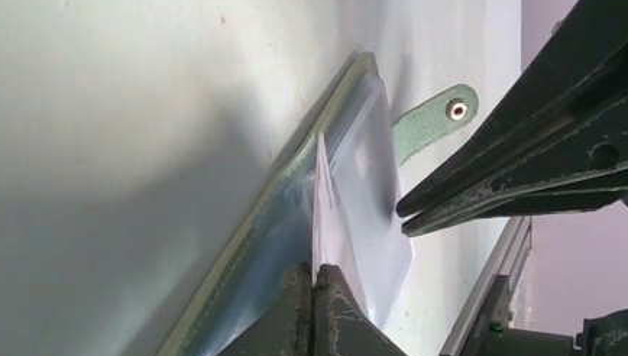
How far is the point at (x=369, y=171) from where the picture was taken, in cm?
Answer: 22 centimeters, roughly.
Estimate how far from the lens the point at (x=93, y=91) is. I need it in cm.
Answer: It's 12 centimeters away.
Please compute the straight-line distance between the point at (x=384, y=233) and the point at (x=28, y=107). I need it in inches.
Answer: approx 6 inches
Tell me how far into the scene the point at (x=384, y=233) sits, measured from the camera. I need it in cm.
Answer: Roughly 23 centimeters.
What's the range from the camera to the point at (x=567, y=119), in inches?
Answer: Close to 7 inches.
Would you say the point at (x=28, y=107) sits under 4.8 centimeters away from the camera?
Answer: No.
